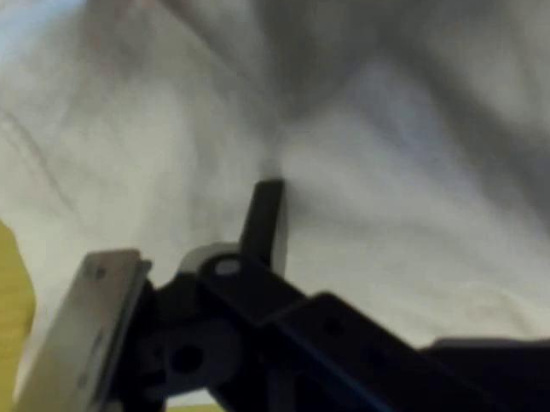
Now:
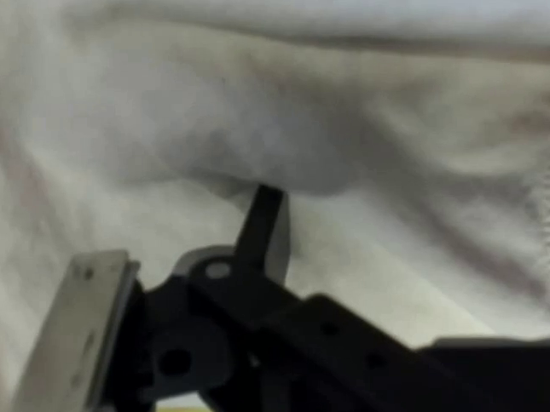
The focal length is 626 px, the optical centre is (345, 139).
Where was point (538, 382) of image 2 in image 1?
on the gripper
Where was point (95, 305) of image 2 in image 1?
on the gripper
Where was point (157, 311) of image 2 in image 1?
on the gripper
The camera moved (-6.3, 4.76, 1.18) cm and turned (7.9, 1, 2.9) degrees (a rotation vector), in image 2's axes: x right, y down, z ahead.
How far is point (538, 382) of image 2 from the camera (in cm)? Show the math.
Same point in image 1: it moves with the camera, so can't triangulate
Depth ≈ 8.8 cm
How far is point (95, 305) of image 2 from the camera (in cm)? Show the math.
Same point in image 1: it moves with the camera, so can't triangulate
Depth ≈ 10.2 cm
